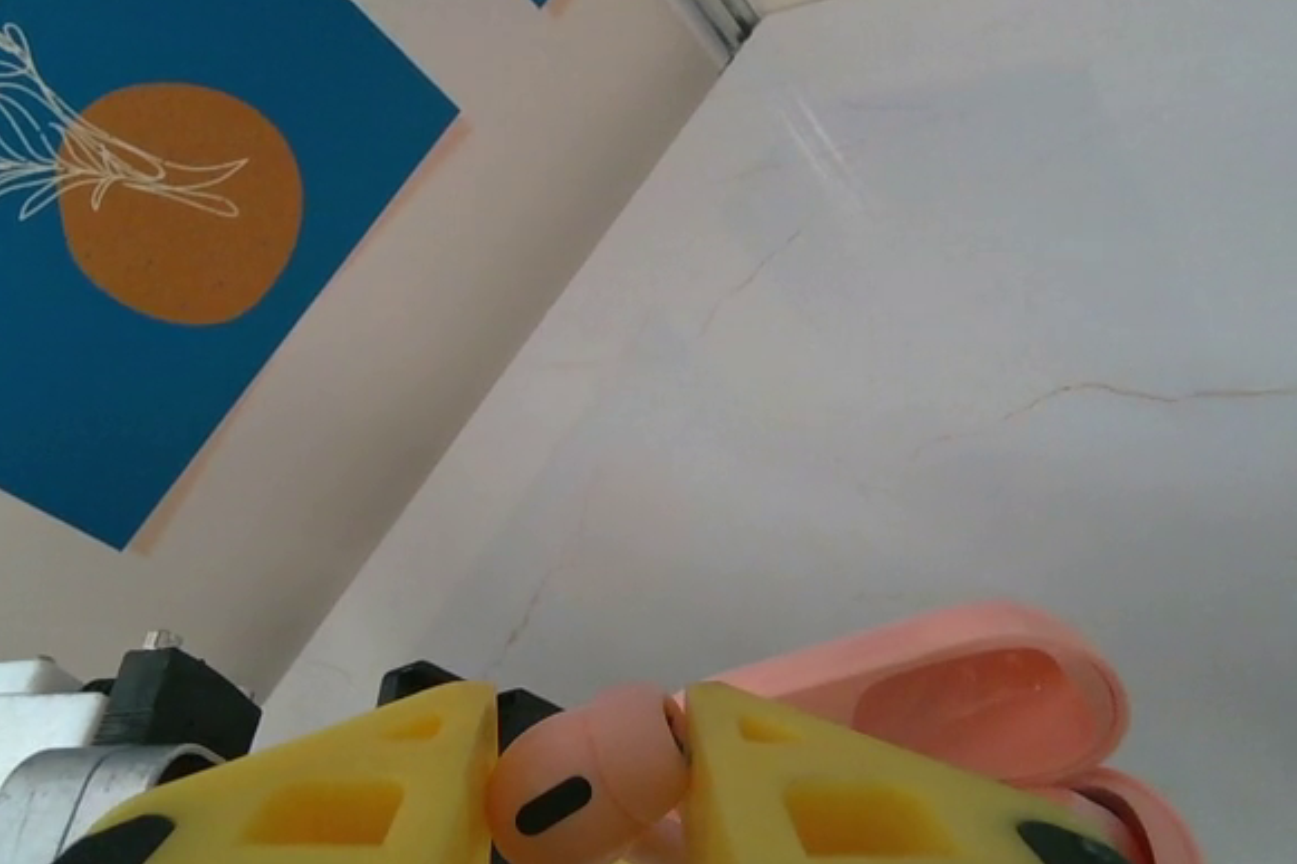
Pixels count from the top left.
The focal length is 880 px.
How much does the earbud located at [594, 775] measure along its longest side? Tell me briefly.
About 0.022 m.
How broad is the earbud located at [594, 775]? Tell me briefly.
About 0.014 m.
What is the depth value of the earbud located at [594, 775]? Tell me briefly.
0.083 m or so.
